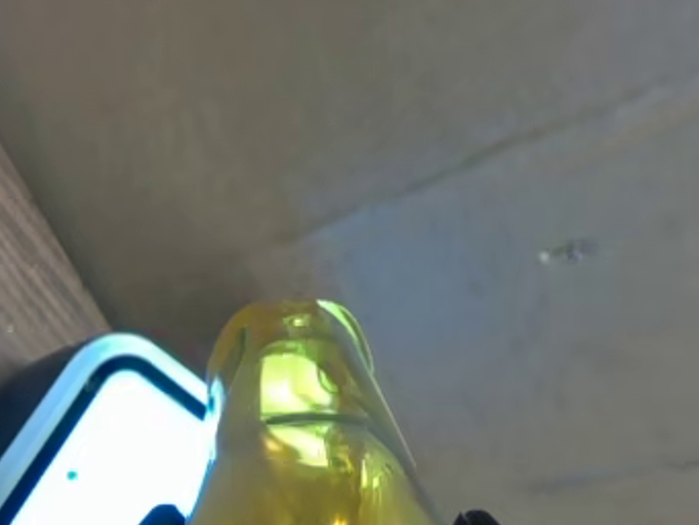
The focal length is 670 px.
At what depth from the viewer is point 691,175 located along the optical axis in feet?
0.721

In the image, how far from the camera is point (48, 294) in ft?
1.040

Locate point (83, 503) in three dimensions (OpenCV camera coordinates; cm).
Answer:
(-8.9, 8.0, 21.6)

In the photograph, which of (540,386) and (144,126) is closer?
(540,386)

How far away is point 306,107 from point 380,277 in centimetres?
7.5

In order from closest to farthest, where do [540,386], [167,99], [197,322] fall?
[540,386]
[167,99]
[197,322]

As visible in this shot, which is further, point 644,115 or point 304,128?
point 304,128

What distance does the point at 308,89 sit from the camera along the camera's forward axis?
26.7 cm

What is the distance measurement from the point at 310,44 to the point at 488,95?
2.84 inches

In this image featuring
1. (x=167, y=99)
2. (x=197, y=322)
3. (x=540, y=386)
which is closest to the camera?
(x=540, y=386)

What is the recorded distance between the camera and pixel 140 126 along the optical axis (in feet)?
0.998

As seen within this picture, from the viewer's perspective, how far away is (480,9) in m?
0.230

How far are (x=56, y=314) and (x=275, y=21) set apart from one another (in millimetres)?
172

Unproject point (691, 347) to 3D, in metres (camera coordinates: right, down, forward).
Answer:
(0.123, 0.031, 0.238)

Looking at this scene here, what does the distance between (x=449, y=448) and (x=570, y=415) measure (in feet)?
0.184

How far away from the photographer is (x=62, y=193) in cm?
33.2

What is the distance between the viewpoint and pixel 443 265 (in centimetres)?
26.7

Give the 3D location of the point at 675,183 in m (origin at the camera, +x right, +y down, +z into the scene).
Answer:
(0.108, -0.026, 0.223)

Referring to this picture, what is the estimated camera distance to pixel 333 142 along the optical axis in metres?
0.269

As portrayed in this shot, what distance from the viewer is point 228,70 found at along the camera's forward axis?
0.912 ft

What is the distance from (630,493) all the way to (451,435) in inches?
2.97

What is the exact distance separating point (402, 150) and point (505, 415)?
0.386ft
